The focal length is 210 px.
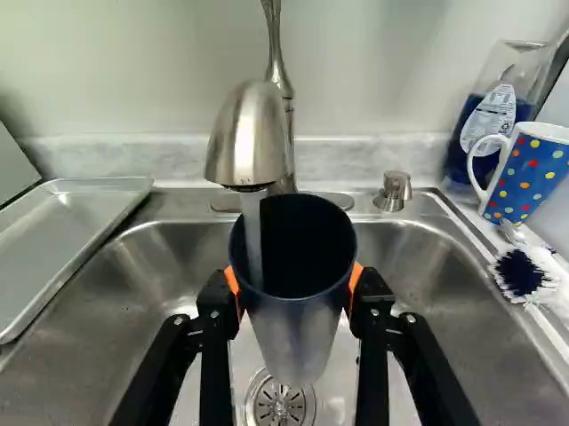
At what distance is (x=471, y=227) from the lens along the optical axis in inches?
13.41

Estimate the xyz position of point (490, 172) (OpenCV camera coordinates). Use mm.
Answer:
(329, -83, 347)

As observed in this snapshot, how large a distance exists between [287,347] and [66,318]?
0.305 meters

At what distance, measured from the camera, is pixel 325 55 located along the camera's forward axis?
34.2 cm

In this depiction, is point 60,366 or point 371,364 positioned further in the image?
point 60,366

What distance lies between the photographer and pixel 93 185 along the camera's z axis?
0.429m

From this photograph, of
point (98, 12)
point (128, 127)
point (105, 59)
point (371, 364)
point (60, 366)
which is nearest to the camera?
point (371, 364)

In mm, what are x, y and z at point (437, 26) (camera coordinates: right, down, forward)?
(224, -302, 315)

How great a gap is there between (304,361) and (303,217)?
102 millimetres

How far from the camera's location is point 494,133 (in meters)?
0.308

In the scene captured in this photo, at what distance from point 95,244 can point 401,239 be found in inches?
18.24

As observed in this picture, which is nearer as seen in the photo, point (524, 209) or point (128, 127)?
point (524, 209)

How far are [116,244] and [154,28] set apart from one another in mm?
339

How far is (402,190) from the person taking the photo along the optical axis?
354 millimetres

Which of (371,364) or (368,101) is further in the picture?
(368,101)

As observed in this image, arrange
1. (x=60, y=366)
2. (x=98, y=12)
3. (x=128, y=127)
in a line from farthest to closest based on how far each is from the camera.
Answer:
1. (x=128, y=127)
2. (x=98, y=12)
3. (x=60, y=366)

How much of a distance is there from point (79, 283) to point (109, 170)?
270mm

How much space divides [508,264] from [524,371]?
0.362 ft

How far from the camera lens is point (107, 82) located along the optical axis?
363mm

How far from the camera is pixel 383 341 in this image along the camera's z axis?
10.6cm

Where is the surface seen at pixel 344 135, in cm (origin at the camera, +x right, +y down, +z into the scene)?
(10.3, -17.1, 41.8)

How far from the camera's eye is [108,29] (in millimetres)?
316

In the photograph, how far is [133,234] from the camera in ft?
1.136
